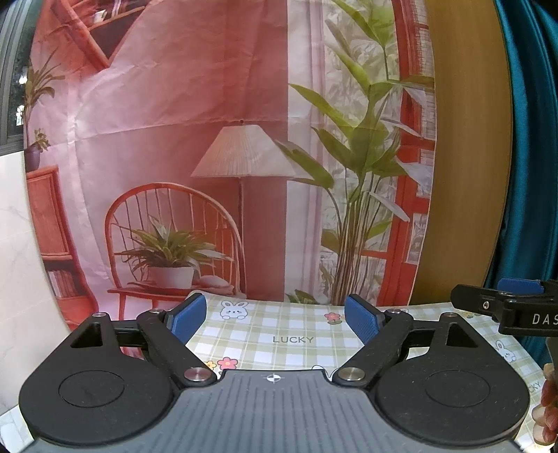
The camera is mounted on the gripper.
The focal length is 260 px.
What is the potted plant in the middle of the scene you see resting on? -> A red chair
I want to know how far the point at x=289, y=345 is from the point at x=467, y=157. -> About 28.4 inches
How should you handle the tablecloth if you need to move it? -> Grip it gently by an edge and lift slowly so it doesn't snag or drag anything along.
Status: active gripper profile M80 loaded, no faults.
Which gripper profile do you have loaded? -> I have gripper profile M80 loaded.
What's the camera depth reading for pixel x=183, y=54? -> About 19.1 inches
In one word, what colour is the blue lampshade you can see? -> Pink
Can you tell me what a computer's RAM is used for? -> Short-term working memory
